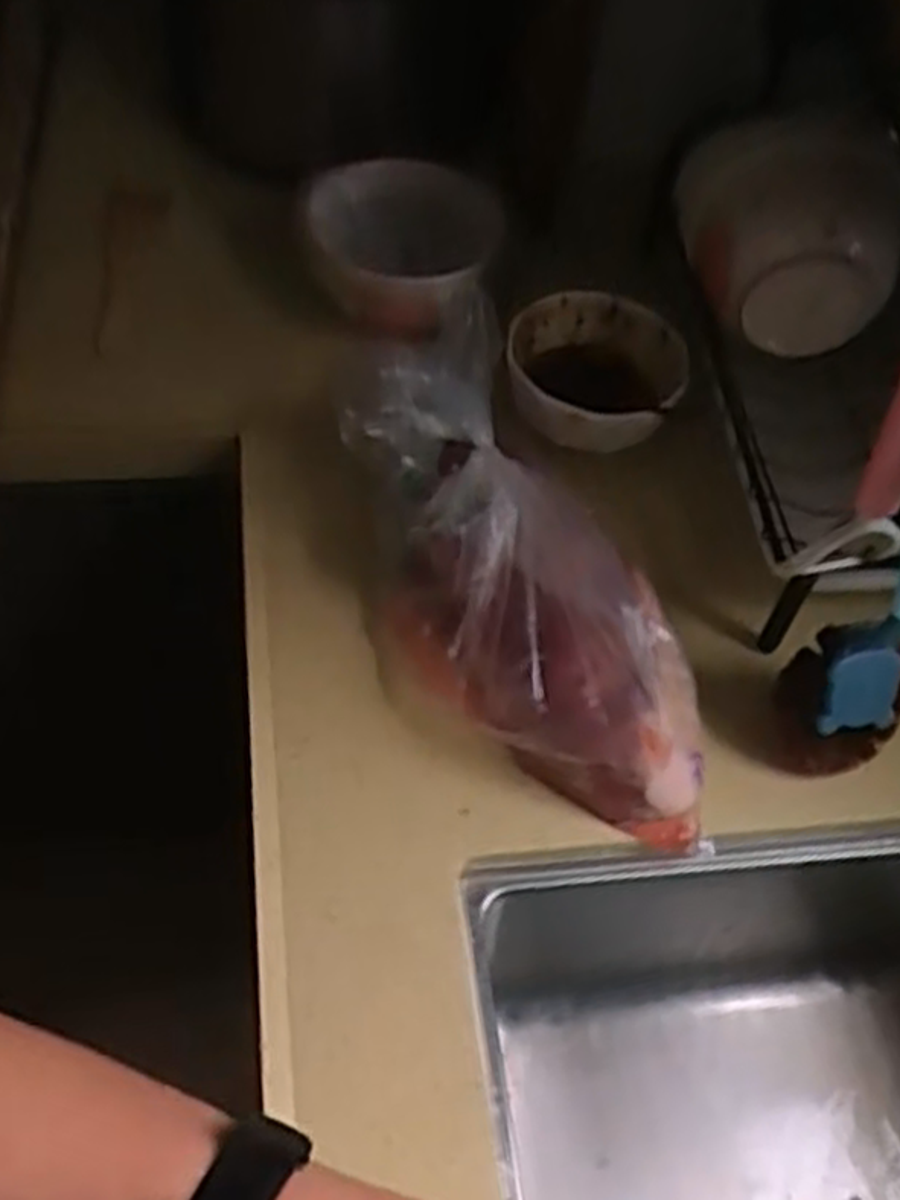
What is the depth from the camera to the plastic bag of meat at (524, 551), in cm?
67.7
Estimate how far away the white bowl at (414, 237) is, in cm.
85.9
